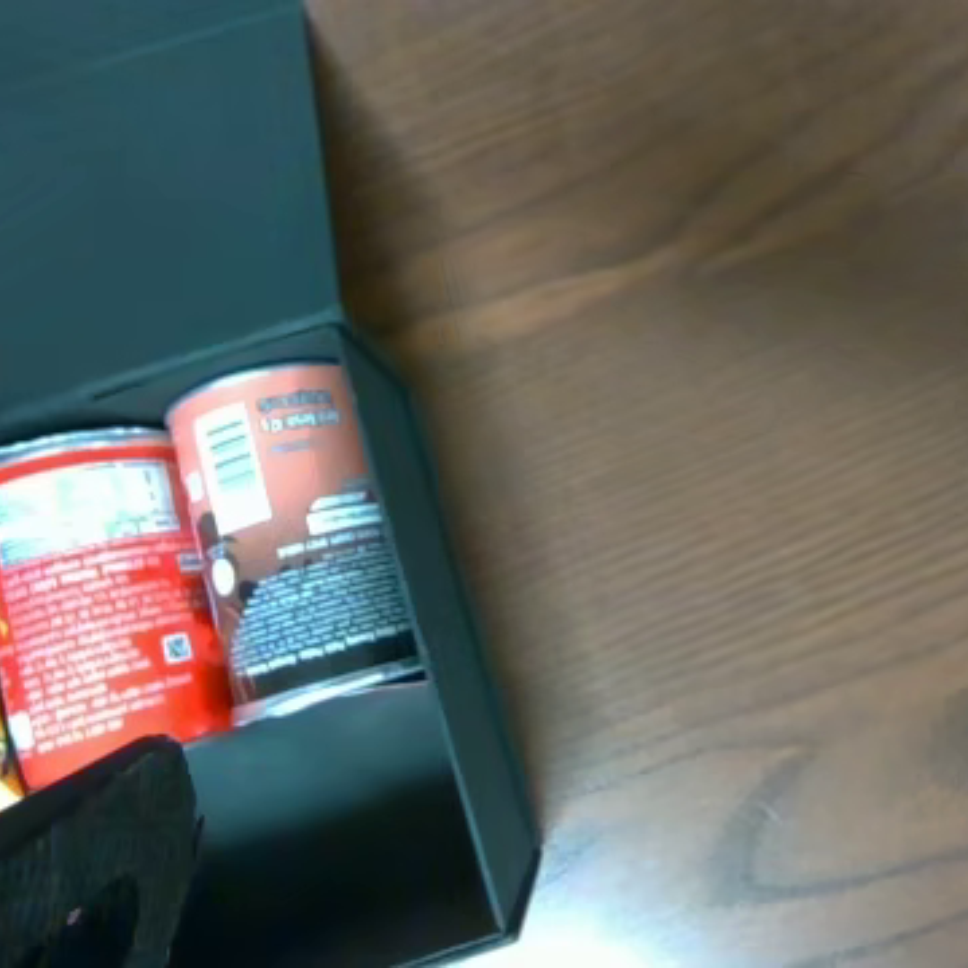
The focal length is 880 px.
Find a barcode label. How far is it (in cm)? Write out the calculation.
Pixel: (224, 426)
Endpoints: (218, 410), (245, 526)
Apparent size = √((245 - 218)² + (526 - 410)²) = 119 px
True size ≈ 3.6 cm
Distance from the camera = focal length × true size / apparent size = 880 × 3.6 / 119 = 26.6 cm
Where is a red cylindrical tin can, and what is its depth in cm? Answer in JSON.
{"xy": [111, 673], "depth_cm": 25.3}
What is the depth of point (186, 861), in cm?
9.4
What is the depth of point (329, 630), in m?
0.251
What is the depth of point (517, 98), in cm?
35.0
